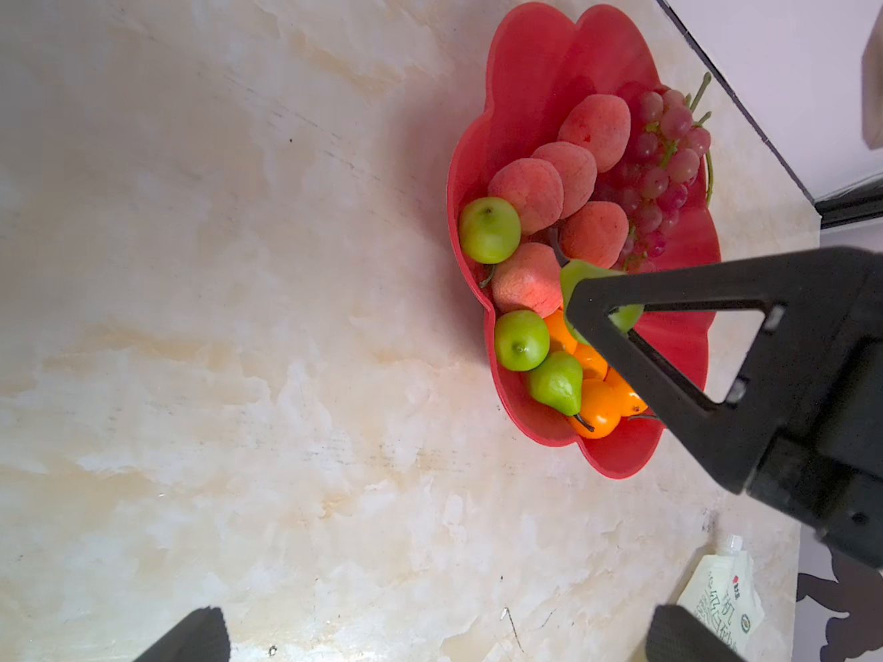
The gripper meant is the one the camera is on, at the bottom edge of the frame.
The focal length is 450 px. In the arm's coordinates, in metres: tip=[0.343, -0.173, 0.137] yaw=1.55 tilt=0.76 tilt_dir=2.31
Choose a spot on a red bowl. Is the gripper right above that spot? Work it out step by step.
Red bowl: pixel (553, 59)
Where the gripper would land: (265, 514)
Error right in the image ≈ 0.142 m
Error up in the image ≈ 0.224 m
Image right, in the arm's axes = (cos(yaw), sin(yaw)) = (cos(1.55), sin(1.55)) = (0.021, 1.000)
Image up, in the arm's axes = (-sin(yaw), cos(yaw)) = (-1.000, 0.021)
Move = error right · image right + error up · image up = 0.142 · (0.021, 1.000) + 0.224 · (-1.000, 0.021) = (-0.221, 0.147) m
Target = tip + move = (0.343, -0.173) + (-0.221, 0.147) = (0.122, -0.026) m
Length of the move = √((-0.221)² + 0.147²) = 0.265 m
Lined up (within 0.02 m)? 0.265 ≥ 0.02, so no
